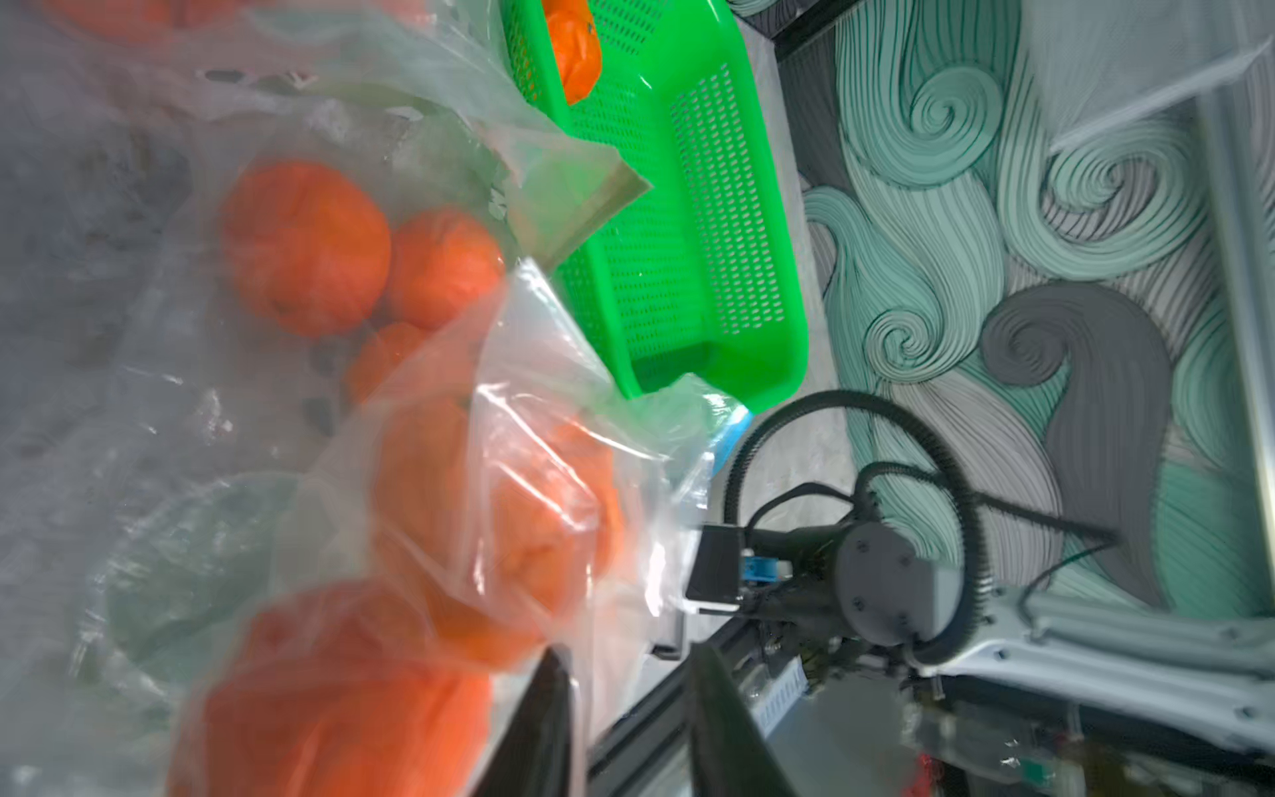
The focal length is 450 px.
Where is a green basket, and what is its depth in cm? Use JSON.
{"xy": [679, 289], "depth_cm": 47.3}
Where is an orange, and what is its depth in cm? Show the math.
Pixel: (303, 228)
Endpoints: (267, 317), (340, 174)
Span in pixels = sqrt((340 - 267)**2 + (317 - 174)**2) = 161 px
Physical span ~ 7.4 cm
Distance = focal length * physical span / span in pixels = 450 * 7.4 / 161 = 20.7 cm
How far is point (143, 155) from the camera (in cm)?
21.9
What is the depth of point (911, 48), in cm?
63.5
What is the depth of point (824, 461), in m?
0.65
